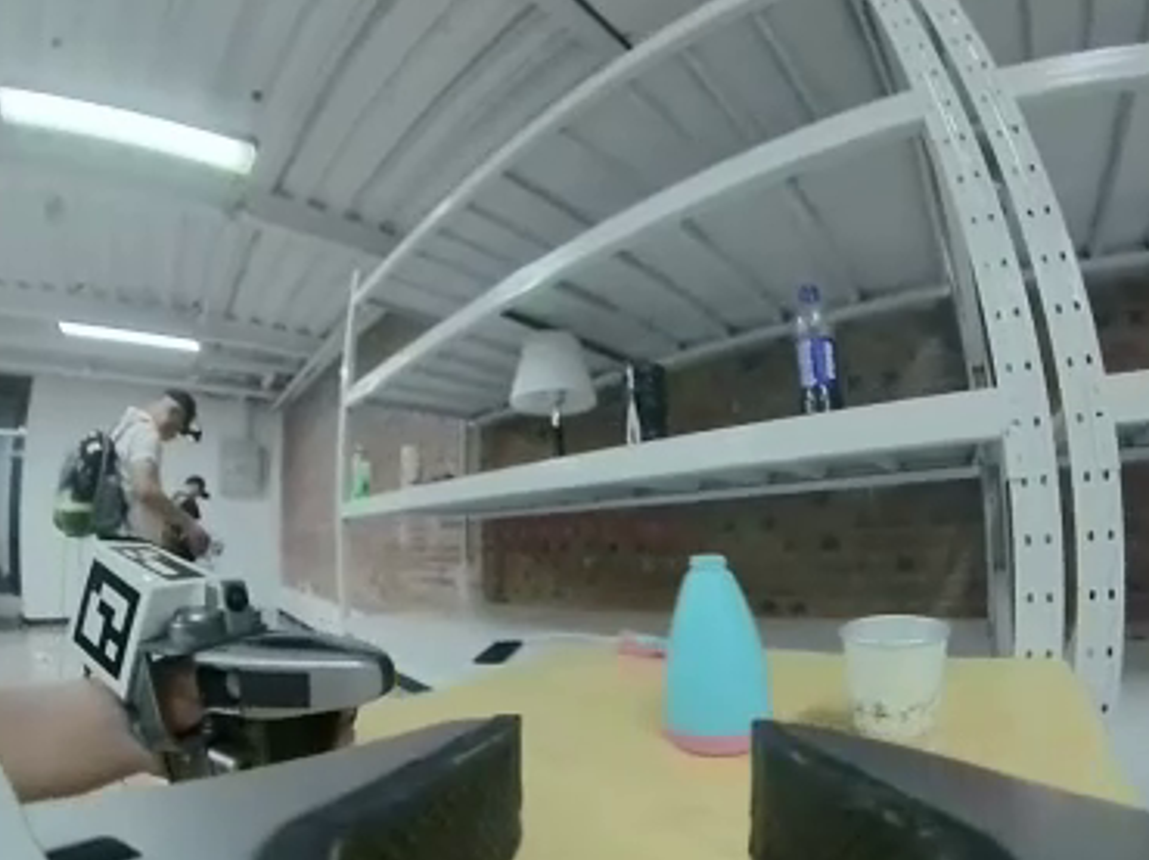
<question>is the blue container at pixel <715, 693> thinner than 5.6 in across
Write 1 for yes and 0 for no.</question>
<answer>1</answer>
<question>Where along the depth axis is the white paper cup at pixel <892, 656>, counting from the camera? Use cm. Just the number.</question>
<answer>27.2</answer>
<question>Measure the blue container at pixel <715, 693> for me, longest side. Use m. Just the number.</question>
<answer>0.144</answer>
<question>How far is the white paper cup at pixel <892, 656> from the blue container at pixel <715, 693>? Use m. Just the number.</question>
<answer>0.123</answer>
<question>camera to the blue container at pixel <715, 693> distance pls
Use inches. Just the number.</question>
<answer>12.4</answer>
